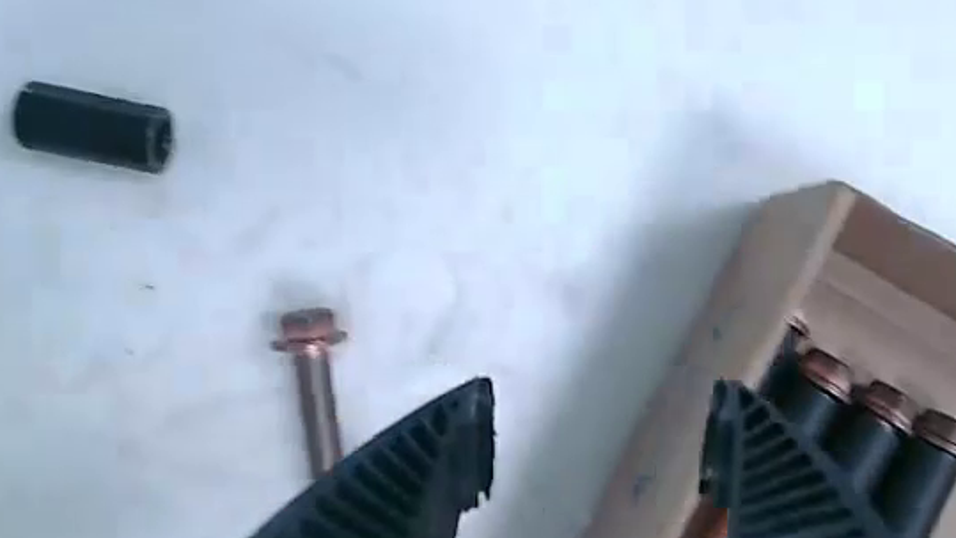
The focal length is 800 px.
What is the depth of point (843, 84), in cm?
23.8
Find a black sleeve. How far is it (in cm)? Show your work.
Pixel: (93, 128)
Edge pixels: (86, 160), (99, 94)
Size in pixels = √((99 - 86)² + (160 - 94)²) = 67 px
Real size ≈ 1.7 cm
Distance = focal length · real size / size in pixels = 800 · 1.7 / 67 = 20.3 cm
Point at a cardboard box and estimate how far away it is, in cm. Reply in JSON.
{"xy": [650, 476], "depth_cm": 20.3}
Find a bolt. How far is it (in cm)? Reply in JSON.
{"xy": [309, 389], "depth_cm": 21.3}
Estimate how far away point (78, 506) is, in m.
0.217
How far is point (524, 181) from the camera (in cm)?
22.8
